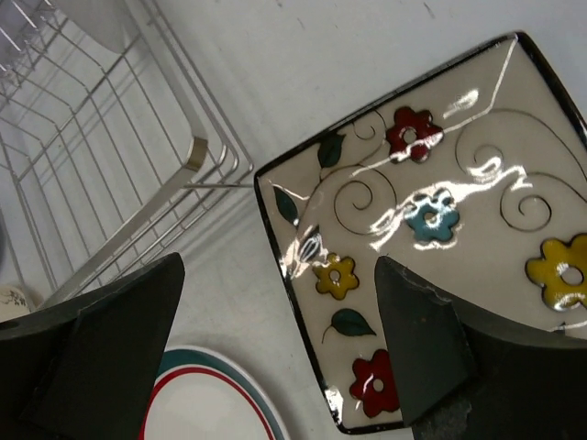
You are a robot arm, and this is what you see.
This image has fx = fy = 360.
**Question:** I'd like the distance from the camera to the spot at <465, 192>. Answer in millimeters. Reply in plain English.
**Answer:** The estimated depth of the spot at <465, 192> from the camera is 235mm.

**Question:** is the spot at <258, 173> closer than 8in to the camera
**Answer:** No

